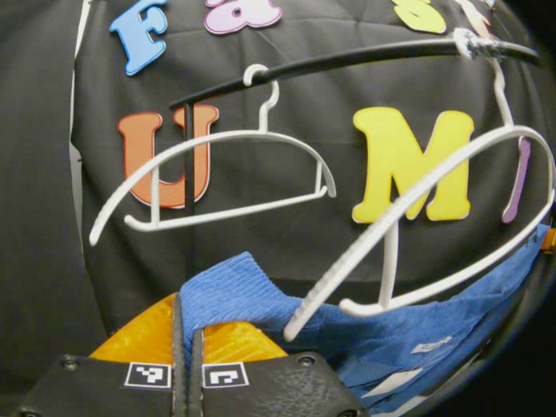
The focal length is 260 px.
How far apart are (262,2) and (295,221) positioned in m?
0.655

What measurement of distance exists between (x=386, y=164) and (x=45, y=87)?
96.1 cm

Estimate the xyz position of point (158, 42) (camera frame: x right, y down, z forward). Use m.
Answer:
(-0.288, -0.528, 0.511)

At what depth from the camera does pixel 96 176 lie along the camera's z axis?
24.00 inches

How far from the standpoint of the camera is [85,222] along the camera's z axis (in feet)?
2.117

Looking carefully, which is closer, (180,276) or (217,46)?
(217,46)

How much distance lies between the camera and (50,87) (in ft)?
1.457

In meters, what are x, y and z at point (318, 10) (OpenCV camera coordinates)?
(0.173, -0.565, 0.485)

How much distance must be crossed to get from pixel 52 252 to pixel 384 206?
0.913m

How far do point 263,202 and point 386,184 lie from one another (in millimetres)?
297

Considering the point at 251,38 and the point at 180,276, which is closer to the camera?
the point at 251,38

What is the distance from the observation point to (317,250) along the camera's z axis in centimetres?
59.5

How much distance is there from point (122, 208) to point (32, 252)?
0.329 metres

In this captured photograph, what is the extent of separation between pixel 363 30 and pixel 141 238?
2.928 feet

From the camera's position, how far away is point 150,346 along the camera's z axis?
78 millimetres

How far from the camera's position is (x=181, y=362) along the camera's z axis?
7.3 cm

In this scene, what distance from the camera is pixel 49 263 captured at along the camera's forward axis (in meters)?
0.515

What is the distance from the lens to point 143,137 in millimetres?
577

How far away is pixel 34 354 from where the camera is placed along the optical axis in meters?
0.428

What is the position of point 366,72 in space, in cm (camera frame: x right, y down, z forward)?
(24.9, -35.5, 52.7)
